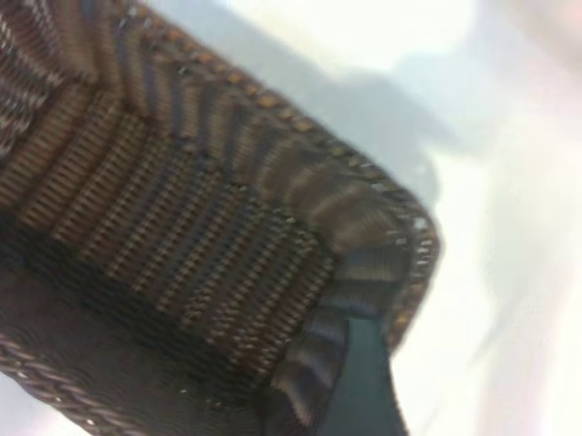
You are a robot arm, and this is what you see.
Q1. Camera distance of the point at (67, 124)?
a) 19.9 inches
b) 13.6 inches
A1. b

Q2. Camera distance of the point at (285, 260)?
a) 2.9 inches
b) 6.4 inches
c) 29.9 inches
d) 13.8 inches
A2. d

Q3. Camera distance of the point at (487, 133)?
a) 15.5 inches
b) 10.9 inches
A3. a

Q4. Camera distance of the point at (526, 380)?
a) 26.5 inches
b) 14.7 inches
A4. b

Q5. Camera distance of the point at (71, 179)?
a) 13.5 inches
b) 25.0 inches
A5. a

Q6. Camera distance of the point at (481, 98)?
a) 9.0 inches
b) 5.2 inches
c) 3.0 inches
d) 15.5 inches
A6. d

